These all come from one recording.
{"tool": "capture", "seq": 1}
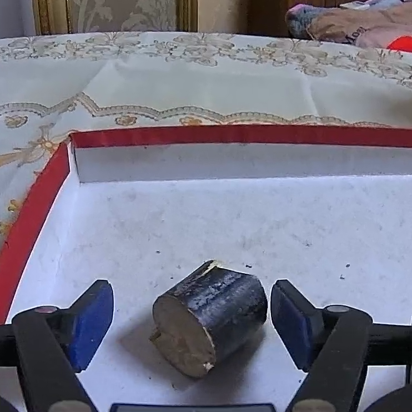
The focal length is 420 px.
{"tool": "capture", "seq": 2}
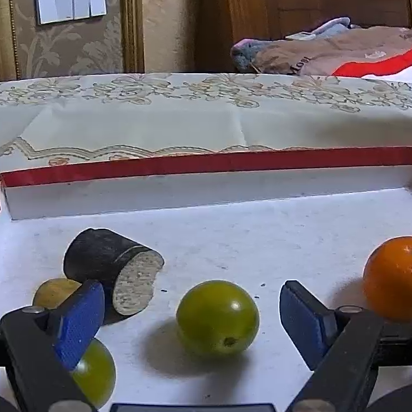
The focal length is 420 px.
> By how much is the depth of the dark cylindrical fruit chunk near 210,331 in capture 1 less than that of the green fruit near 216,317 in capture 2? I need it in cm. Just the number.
2.2
